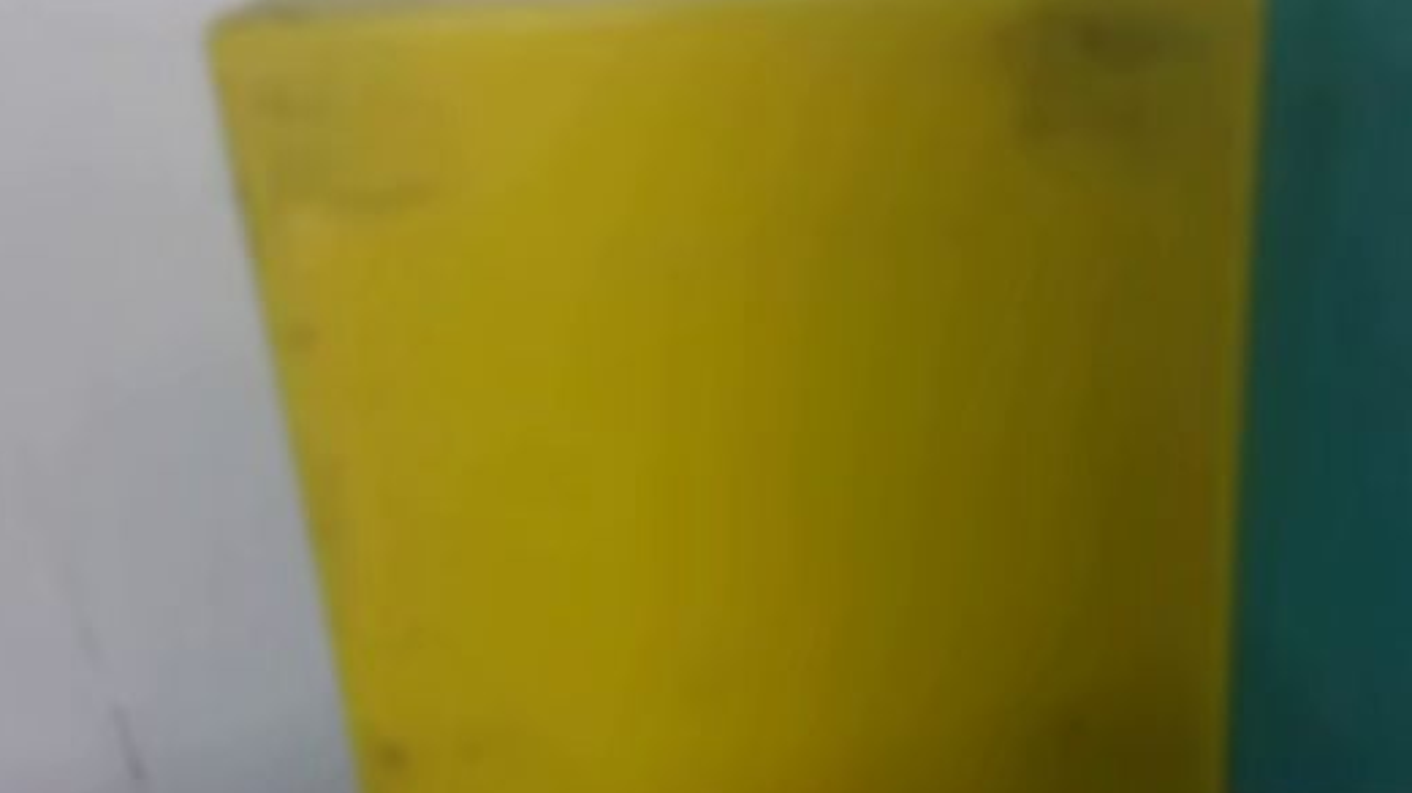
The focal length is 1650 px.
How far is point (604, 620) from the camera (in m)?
0.075
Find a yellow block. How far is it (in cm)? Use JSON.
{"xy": [750, 251], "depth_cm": 6.7}
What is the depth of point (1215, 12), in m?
0.063
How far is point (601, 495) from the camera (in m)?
0.072
